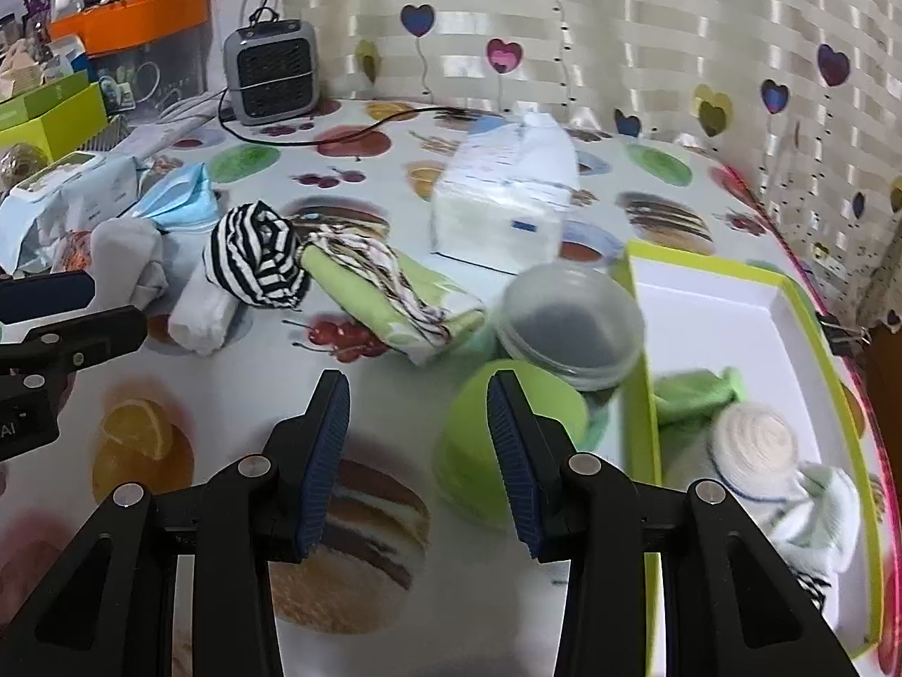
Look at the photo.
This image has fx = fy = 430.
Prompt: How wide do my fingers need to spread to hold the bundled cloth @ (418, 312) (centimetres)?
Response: ~4.7 cm

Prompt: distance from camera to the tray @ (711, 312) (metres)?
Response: ~0.260 m

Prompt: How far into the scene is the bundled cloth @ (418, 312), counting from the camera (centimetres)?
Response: ~21.7 cm

